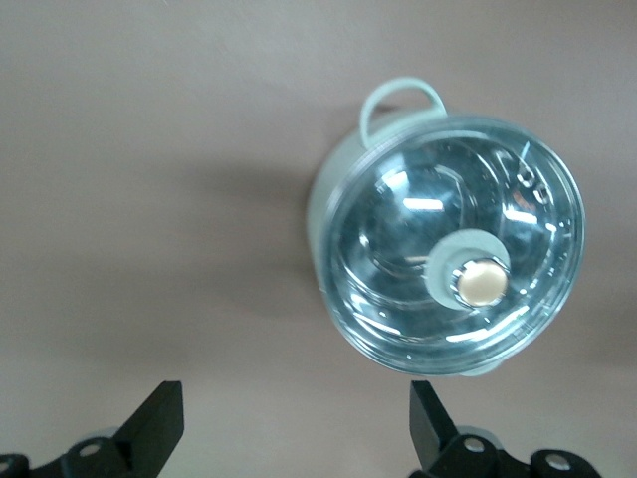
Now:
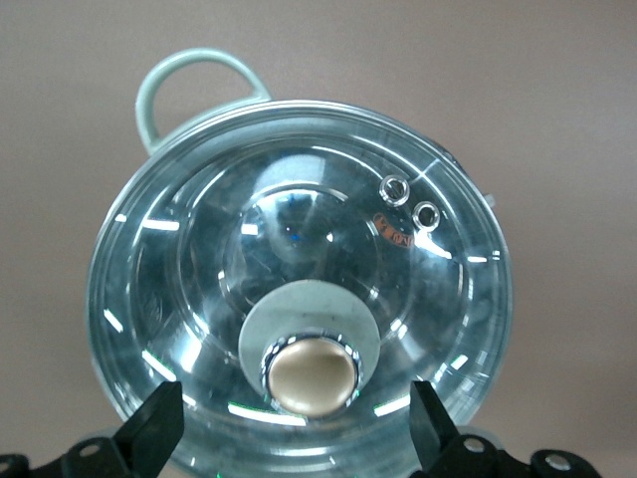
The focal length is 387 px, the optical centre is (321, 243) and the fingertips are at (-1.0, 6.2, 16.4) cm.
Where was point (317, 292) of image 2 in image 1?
[477, 234]
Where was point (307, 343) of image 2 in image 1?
[482, 262]
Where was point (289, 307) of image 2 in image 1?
[462, 244]
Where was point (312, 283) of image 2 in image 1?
[473, 229]
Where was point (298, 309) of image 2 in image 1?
[467, 245]
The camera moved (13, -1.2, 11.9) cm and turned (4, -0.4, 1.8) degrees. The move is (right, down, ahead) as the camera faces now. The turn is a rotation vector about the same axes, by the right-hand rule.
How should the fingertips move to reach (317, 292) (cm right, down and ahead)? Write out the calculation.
Match in image 1: (477, 234)
Lens distortion: small
Without the rotation = (477, 234) rotated by (-4, 0.4, -1.8) degrees = (480, 256)
Disparity in x = 480 - 317 = 163 px
Pixels from centre = 480 - 321 = 159 px
Depth = (focal length × move right - pixels from centre × move ahead) / disparity = (387 × 13 - 159 × 11.9) / 163 = (5031 - 1892.1) / 163 = 3138.9 / 163 = 19.3 cm
Right of the camera = (x - centre x) × depth / focal length = (317 - 321) × 19.3 / 387 = -0.2 cm
Down from the camera = (y - centre y) × depth / focal length = (292 - 243) × 19.3 / 387 = 2.4 cm
Offset = (right, down, depth) - fingertips = (-0.2, 2.4, 19.3) - (-1.0, 6.2, 16.4) = (0.8, -3.8, 2.9) cm
Between the fingers? no
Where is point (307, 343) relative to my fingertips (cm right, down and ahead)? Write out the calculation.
Match in image 1: (482, 262)
Lens distortion: small
Without the rotation = (482, 262) rotated by (-4, 0.4, -1.8) degrees = (487, 284)
Disparity in x = 487 - 307 = 180 px
Pixels from centre = 487 - 321 = 166 px
Depth = (focal length × move right - pixels from centre × move ahead) / disparity = (387 × 13 - 166 × 11.9) / 180 = (5031 - 1975.4) / 180 = 3055.6 / 180 = 17.0 cm
Right of the camera = (x - centre x) × depth / focal length = (307 - 321) × 17.0 / 387 = -0.6 cm
Down from the camera = (y - centre y) × depth / focal length = (343 - 243) × 17.0 / 387 = 4.4 cm
Offset = (right, down, depth) - fingertips = (-0.6, 4.4, 17.0) - (-1.0, 6.2, 16.4) = (0.4, -1.8, 0.6) cm
Between the fingers? maybe
